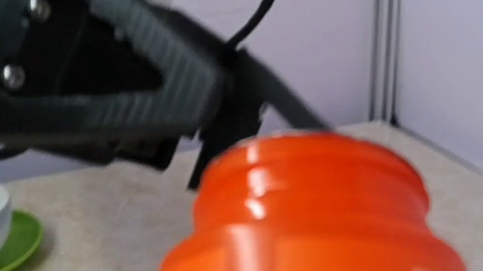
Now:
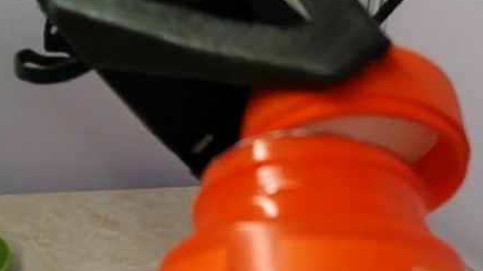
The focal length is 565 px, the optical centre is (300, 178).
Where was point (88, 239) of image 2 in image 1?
[120, 207]
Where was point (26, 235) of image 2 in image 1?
[58, 211]
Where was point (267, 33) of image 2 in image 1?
moved
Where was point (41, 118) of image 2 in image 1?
hidden
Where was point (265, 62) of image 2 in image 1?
moved
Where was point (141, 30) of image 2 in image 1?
moved
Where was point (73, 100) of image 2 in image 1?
hidden
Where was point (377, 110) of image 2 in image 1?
moved
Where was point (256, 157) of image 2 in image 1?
moved
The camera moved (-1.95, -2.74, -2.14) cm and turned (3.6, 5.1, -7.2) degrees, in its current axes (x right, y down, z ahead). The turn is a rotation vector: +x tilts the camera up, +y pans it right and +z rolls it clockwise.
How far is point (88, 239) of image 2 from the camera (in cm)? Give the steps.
Match in image 1: (120, 207)
Lens distortion: too large to triangulate
Estimated depth ≈ 61.7 cm
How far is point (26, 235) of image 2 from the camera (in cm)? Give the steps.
Match in image 1: (58, 211)
Lens distortion: too large to triangulate
Estimated depth ≈ 60.0 cm
